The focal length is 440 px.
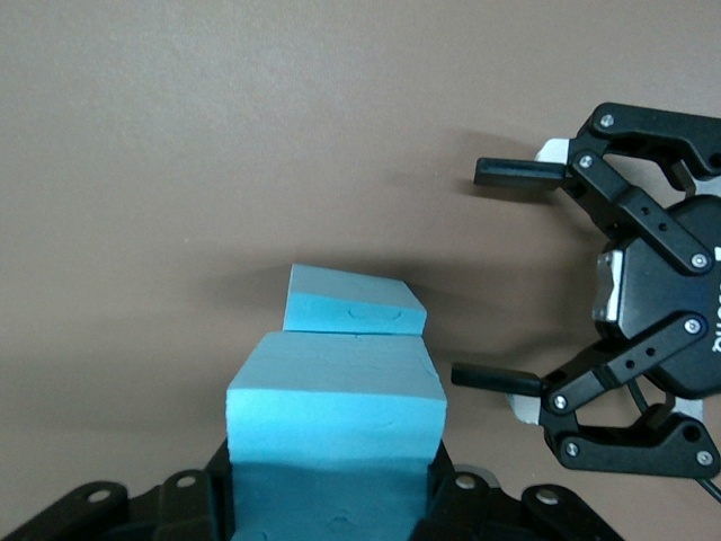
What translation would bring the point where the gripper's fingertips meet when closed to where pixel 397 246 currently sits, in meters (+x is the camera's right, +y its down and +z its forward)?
(0.028, -0.078, 0.076)

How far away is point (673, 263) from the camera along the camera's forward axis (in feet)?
0.56

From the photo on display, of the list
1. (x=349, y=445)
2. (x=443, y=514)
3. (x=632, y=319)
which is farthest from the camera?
(x=632, y=319)

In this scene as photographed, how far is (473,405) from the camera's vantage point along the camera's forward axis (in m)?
0.27

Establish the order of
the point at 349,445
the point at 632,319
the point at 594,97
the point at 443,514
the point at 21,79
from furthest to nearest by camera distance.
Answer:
the point at 594,97 > the point at 21,79 > the point at 632,319 > the point at 349,445 > the point at 443,514

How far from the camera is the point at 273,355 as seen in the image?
143 mm

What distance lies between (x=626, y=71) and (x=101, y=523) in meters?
0.29

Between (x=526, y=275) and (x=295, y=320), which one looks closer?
(x=295, y=320)

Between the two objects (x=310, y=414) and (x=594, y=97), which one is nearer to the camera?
(x=310, y=414)

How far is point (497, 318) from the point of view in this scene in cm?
25.7

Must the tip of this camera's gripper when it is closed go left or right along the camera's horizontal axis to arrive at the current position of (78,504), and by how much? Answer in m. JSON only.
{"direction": "left", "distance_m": 0.057}

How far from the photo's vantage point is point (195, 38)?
20.6 cm

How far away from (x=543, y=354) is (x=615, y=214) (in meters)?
0.11

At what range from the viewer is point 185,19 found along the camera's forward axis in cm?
20.4

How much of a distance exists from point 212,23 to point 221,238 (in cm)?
10.3

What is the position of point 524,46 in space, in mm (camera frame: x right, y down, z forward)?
(83, -118, 223)

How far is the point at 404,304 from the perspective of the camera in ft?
0.62

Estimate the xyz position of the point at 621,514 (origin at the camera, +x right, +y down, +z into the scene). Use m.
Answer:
(0.179, 0.167, 0.302)

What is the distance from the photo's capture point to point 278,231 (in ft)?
0.76

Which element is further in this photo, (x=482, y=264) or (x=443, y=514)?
(x=482, y=264)

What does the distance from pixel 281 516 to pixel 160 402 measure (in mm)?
156

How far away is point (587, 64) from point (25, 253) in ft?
1.01

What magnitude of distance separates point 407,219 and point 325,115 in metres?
0.07

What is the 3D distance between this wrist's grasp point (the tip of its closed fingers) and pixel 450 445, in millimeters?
134

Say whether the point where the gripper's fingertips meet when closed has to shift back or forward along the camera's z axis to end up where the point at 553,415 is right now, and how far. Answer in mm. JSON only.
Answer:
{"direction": "forward", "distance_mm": 19}

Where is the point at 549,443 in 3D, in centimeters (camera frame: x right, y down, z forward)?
(8.1, 7.3, 18.9)

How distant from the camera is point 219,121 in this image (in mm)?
216
